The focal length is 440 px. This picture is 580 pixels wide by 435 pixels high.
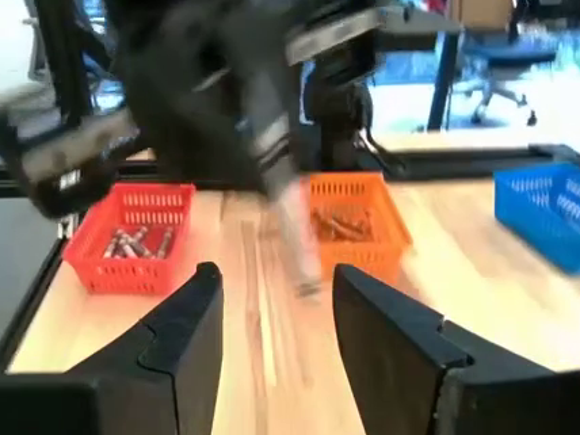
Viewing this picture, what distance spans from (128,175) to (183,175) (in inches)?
20.26

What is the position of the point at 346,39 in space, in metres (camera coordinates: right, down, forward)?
(0.027, -0.087, 0.216)

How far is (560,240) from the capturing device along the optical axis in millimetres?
506

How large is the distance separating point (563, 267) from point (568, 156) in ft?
0.94

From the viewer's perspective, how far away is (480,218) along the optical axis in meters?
0.60

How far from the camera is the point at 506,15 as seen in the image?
211.0 centimetres

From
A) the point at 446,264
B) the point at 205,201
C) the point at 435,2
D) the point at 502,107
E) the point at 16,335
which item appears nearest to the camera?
the point at 16,335

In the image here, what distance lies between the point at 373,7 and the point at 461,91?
136.52 inches

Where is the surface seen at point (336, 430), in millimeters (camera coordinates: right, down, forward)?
(34, 162, 341)

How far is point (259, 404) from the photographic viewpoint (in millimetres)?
354

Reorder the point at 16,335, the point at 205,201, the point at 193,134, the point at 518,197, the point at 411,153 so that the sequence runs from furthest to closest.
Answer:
the point at 411,153 → the point at 205,201 → the point at 518,197 → the point at 16,335 → the point at 193,134

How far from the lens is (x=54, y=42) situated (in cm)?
49.6

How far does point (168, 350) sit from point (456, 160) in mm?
714

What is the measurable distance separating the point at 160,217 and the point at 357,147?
0.31m

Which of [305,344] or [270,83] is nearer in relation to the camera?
[270,83]

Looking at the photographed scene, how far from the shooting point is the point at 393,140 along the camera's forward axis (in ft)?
2.60

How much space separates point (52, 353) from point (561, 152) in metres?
0.76

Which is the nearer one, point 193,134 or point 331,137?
point 193,134

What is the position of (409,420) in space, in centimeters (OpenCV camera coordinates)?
(1.8, 3.2, 7.1)

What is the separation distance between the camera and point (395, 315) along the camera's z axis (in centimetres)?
7.9

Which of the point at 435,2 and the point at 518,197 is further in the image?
the point at 435,2

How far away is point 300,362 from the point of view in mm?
392

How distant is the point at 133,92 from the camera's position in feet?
0.53
